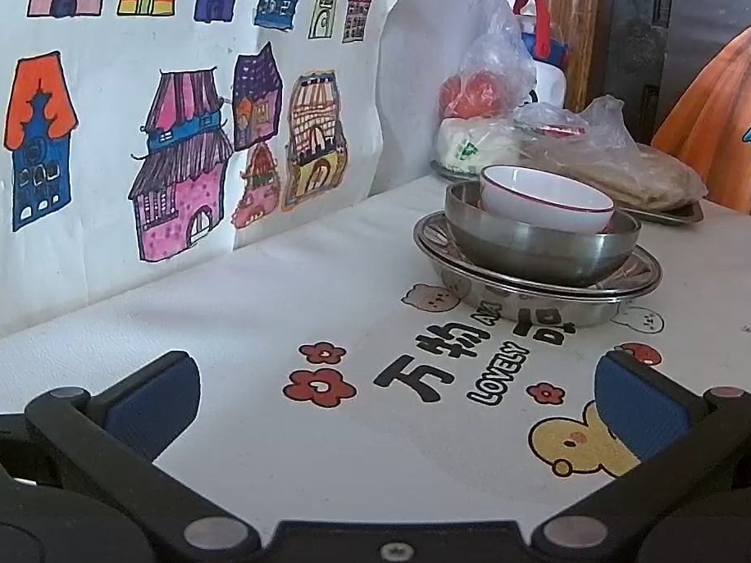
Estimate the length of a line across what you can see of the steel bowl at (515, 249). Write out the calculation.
Physical span ≈ 11.5 cm
Edge pixels: (446, 220), (628, 257)
Span in the image = √((628 - 446)² + (257 - 220)²) = 186 px
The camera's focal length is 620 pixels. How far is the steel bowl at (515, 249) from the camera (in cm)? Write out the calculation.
Depth = focal length × physical span / span in the image = 620 × 11.5 / 186 = 38.3 cm
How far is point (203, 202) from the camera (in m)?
0.383
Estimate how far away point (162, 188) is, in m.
0.346
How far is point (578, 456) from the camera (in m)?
0.239
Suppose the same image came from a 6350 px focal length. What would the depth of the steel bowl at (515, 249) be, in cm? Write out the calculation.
Depth = focal length × physical span / span in the image = 6350 × 11.5 / 186 = 392.6 cm
